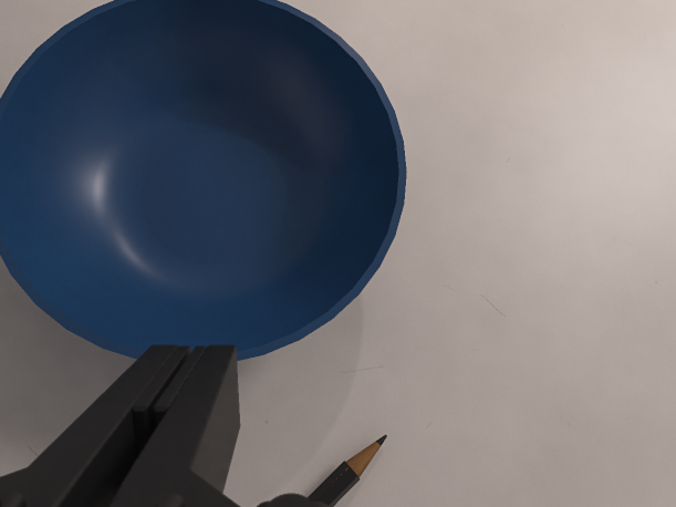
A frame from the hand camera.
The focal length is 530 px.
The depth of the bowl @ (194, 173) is 23 centimeters.
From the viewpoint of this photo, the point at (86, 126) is 21 centimeters away.
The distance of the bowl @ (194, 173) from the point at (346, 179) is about 7 centimeters.
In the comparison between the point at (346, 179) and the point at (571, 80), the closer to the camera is the point at (346, 179).
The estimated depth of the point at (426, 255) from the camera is 24 centimeters.
